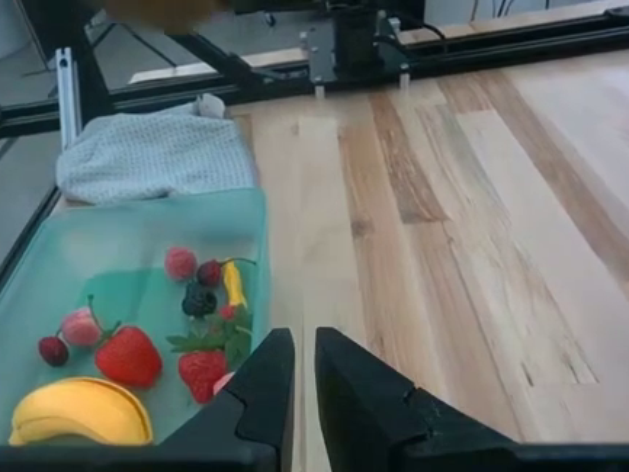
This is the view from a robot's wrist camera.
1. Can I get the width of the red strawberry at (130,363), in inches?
1.7 in
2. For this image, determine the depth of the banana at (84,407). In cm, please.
29.1 cm
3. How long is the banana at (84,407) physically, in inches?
3.2 in
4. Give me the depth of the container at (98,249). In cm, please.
41.6 cm
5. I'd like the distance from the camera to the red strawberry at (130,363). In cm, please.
31.8 cm
